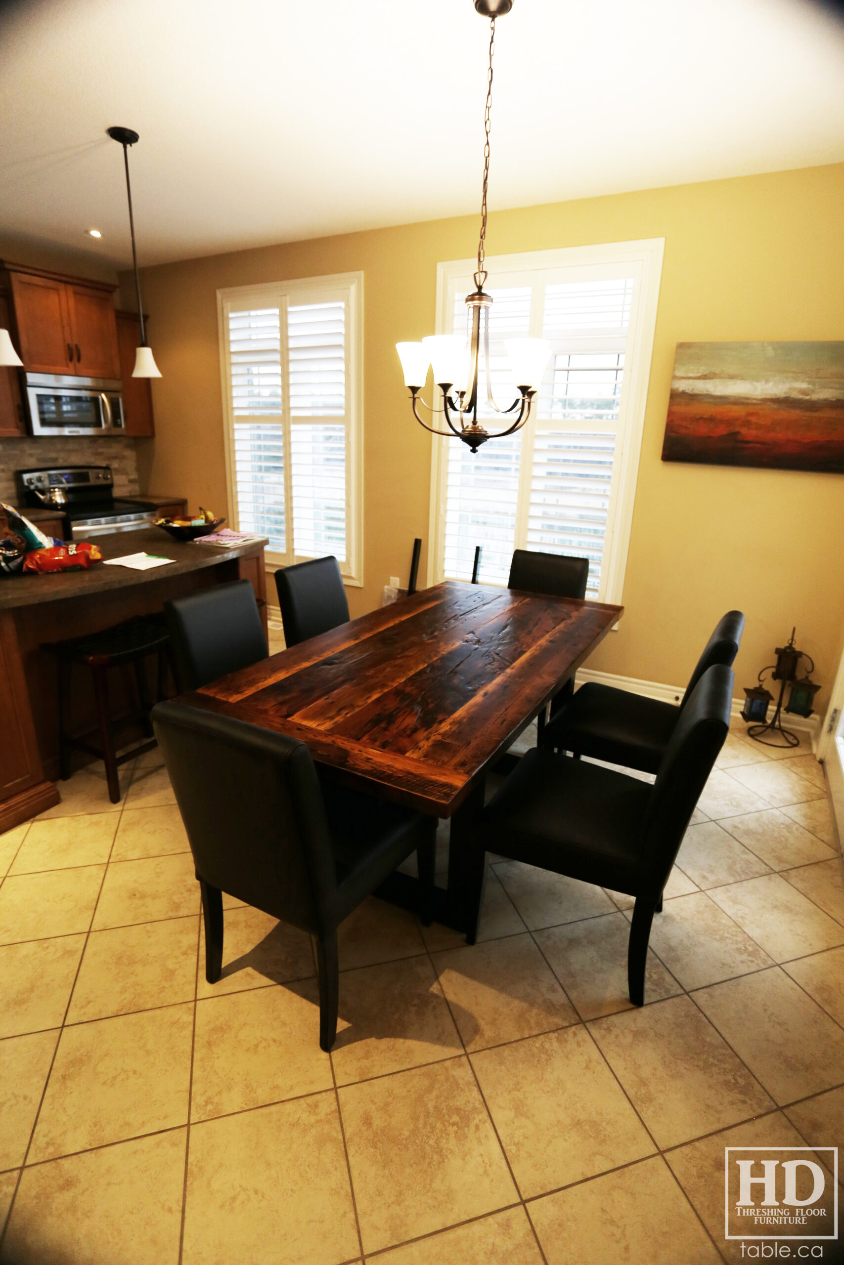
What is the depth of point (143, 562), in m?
2.658
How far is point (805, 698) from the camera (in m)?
3.143
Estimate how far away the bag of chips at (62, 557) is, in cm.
246.7
